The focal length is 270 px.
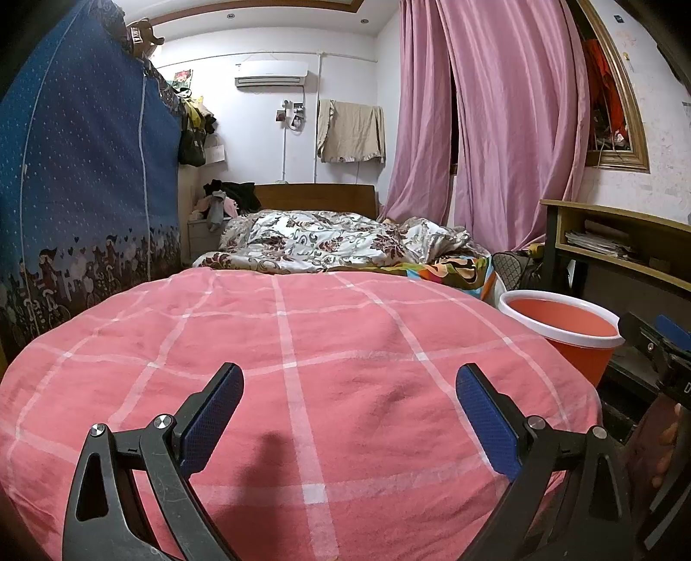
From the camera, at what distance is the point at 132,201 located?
0.894 meters

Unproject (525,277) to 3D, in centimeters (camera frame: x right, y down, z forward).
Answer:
(64.2, -5.0, 80.1)

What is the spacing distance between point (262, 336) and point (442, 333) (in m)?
0.167

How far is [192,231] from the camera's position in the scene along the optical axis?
2039 millimetres

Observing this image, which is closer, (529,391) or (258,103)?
(529,391)

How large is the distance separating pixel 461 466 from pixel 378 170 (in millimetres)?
3114

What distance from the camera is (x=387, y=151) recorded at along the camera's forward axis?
2600mm

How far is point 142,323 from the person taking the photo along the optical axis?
21.5 centimetres

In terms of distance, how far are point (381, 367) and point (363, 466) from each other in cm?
9.0

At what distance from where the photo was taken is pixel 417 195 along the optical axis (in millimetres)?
1756

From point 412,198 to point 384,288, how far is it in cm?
162.2

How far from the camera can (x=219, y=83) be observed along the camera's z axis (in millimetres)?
2062

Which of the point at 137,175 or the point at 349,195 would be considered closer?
the point at 137,175

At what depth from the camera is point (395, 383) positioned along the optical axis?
0.170 meters

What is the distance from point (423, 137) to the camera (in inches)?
61.43

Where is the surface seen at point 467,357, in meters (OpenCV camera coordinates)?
(0.106, 0.058, 0.213)

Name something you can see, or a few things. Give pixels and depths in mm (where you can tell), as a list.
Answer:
- floral cover [328,242]: 1240 mm
- blue fabric wardrobe [87,194]
- quilt [302,345]: 206 mm

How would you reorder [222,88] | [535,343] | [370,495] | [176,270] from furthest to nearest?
1. [222,88]
2. [176,270]
3. [535,343]
4. [370,495]
